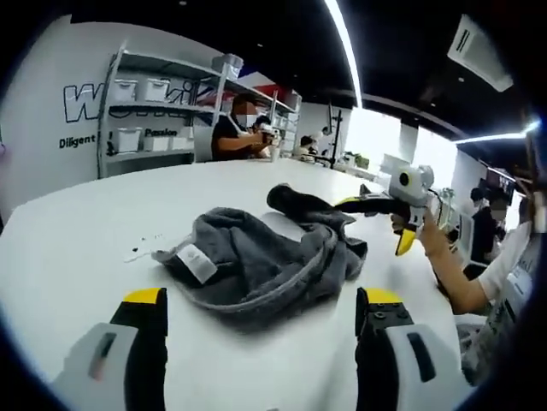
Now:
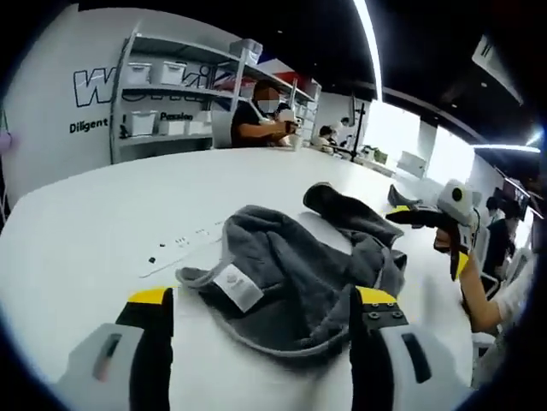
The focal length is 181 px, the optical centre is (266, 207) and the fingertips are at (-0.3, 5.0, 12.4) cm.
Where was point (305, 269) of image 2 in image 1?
[256, 251]
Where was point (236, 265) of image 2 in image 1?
[196, 246]
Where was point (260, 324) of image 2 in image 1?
[213, 290]
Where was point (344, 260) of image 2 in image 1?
[296, 247]
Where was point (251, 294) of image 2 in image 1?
[207, 268]
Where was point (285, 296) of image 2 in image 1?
[236, 272]
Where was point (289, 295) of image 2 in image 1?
[238, 270]
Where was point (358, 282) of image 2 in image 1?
[302, 260]
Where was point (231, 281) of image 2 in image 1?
[190, 256]
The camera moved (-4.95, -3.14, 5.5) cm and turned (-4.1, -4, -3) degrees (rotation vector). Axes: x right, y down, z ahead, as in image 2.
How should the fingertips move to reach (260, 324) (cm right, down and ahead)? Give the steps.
In image 1: (213, 290)
Lens distortion: too large to triangulate
Estimated depth ≈ 16.3 cm
Right of the camera ≈ -0.7 cm
Down from the camera ≈ 12.4 cm
From the fingertips = (right, down, depth) - fingertips = (-0.7, 12.4, 16.3) - (-0.3, 5.0, 12.4) = (-0.4, 7.4, 3.9) cm
Is that point where the fingertips would close? no
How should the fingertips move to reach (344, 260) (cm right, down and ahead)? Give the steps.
In image 1: (296, 247)
Lens distortion: too large to triangulate
Estimated depth ≈ 26.8 cm
Right of the camera ≈ 12.7 cm
Down from the camera ≈ 8.7 cm
From the fingertips = (right, down, depth) - fingertips = (12.7, 8.7, 26.8) - (-0.3, 5.0, 12.4) = (13.0, 3.7, 14.4) cm
Is that point where the fingertips would close? no
